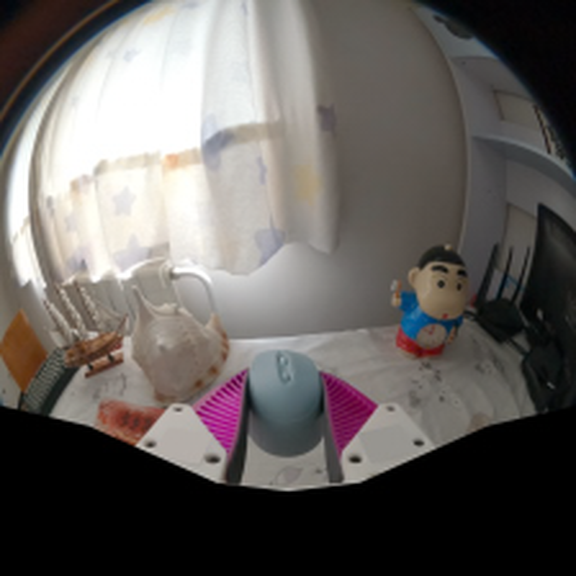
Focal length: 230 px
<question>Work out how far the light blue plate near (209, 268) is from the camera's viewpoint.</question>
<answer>I don't see the light blue plate anywhere in the frame.</answer>
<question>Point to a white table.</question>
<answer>(322, 353)</answer>
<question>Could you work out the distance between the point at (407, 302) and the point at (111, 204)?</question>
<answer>29.7 inches.</answer>
